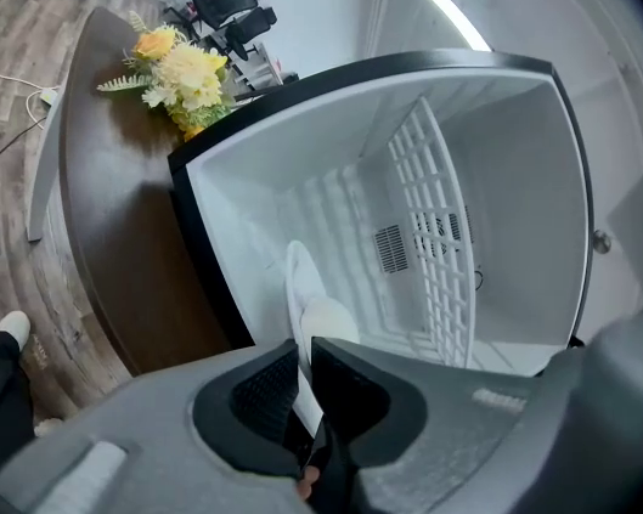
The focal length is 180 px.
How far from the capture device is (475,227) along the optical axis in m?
0.318

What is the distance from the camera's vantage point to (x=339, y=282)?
1.217 feet

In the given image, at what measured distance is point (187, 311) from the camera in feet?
0.490

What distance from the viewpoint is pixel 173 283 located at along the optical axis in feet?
0.466

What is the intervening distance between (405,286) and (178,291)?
378 millimetres

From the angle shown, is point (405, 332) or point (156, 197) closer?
point (156, 197)

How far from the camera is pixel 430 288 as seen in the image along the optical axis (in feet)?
0.902

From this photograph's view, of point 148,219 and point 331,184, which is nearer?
point 148,219

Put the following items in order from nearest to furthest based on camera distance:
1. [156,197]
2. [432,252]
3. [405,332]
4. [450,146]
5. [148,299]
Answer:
[148,299], [156,197], [432,252], [450,146], [405,332]

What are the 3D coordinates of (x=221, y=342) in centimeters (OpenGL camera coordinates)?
(-11.0, -9.6, -17.9)

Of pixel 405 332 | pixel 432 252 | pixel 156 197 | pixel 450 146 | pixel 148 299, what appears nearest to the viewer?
pixel 148 299

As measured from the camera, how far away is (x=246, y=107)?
0.116 metres

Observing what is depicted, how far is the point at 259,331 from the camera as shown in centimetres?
17.2

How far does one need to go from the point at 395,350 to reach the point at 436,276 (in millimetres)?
182

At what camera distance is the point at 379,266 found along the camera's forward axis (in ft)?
1.175

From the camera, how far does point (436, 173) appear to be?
6.38 inches

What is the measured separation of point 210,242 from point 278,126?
0.114 m

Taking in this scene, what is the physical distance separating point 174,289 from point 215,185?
107mm

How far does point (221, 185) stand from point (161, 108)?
0.160m

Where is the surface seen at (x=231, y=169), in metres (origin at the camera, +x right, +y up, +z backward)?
(-0.088, 0.087, -0.158)

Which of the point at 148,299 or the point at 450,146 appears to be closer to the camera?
the point at 148,299

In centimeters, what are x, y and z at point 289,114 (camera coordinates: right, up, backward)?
(-2.3, 10.8, -11.7)

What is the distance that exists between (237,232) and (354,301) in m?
0.282
